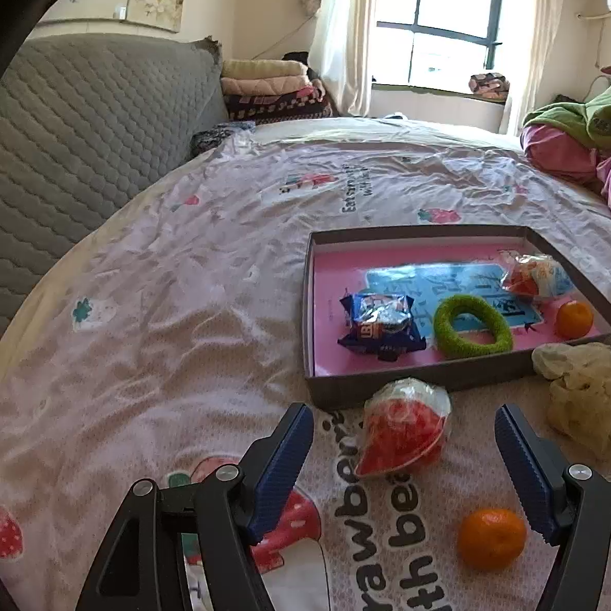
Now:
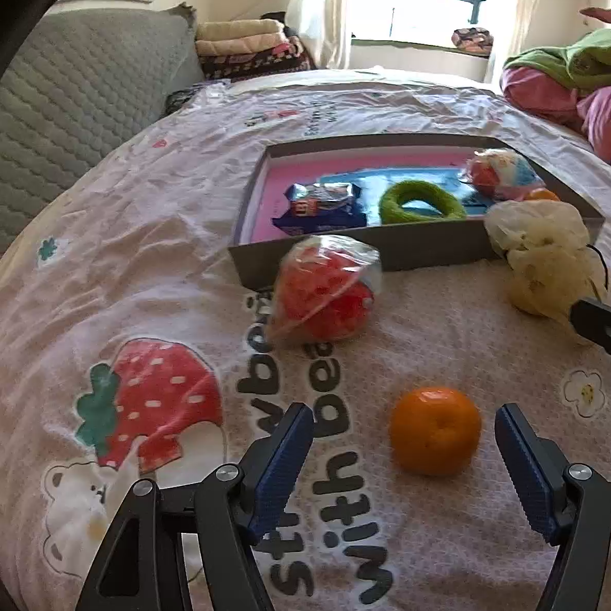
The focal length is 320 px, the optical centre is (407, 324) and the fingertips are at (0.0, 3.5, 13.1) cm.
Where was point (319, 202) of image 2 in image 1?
[382, 325]
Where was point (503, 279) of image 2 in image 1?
[544, 402]
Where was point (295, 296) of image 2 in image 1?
[389, 449]
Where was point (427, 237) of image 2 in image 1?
[481, 366]
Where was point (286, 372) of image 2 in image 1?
[372, 497]
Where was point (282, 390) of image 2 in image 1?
[369, 511]
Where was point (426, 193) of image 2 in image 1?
[474, 308]
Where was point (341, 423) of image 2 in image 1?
[418, 535]
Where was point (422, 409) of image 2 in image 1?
[486, 530]
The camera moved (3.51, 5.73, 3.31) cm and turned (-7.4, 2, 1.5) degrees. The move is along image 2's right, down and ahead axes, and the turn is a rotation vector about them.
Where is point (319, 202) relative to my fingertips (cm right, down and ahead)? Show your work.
In image 1: (382, 325)
Lens distortion: too large to triangulate
Estimated depth ~ 21.3 cm
Right of the camera ~ -6.4 cm
Down from the camera ~ -8.8 cm
Offset = (right, down, depth) - fingertips = (-6.4, -8.8, 21.3) - (0.0, 3.5, 13.1) = (-6.4, -12.3, 8.2) cm
Between the fingers? no
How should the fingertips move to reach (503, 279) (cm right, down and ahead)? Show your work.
In image 1: (544, 402)
Lens distortion: too large to triangulate
Estimated depth ~ 21.1 cm
Right of the camera ~ 6.6 cm
Down from the camera ~ -3.1 cm
Offset = (right, down, depth) - fingertips = (6.6, -3.1, 21.1) - (0.0, 3.5, 13.1) = (6.6, -6.6, 8.0) cm
Between the fingers? no
